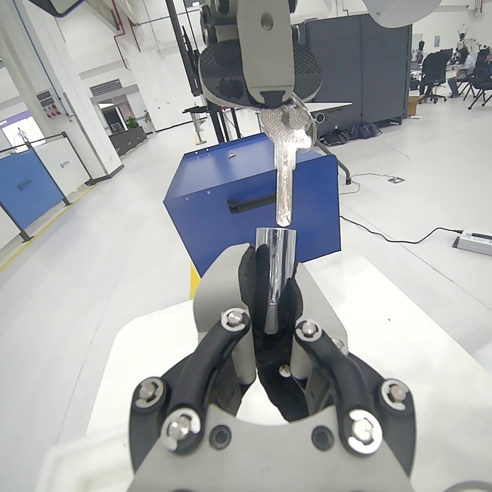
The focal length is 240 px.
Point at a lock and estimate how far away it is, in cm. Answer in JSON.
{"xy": [276, 271], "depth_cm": 11.8}
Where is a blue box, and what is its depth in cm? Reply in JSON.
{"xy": [252, 199], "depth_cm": 53.6}
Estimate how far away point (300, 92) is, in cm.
11.7
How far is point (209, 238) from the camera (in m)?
0.58
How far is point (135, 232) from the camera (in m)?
2.56
